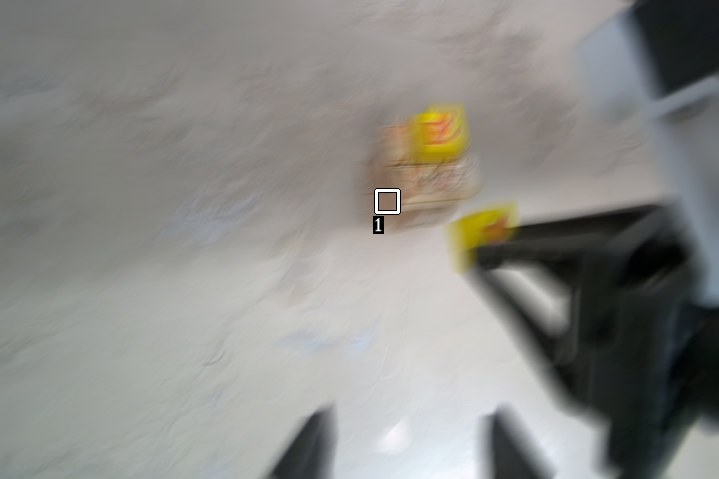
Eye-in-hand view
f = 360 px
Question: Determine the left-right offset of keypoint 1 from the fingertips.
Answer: 1.5cm to the left

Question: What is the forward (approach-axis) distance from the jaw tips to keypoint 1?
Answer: approx. 20.9cm

